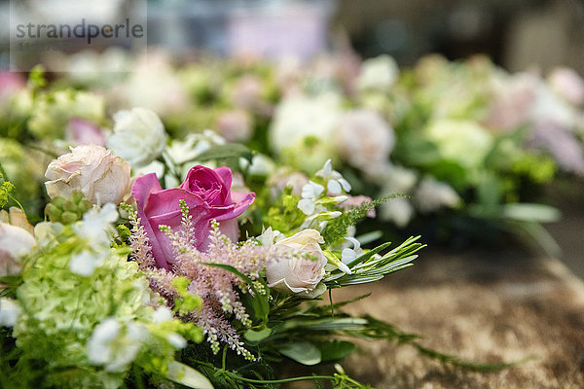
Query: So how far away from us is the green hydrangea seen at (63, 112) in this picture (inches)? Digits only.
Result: 25.2
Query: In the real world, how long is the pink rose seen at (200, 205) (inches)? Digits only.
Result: 2.4
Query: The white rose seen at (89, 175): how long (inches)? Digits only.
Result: 1.7
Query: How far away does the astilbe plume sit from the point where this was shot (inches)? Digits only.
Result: 14.5
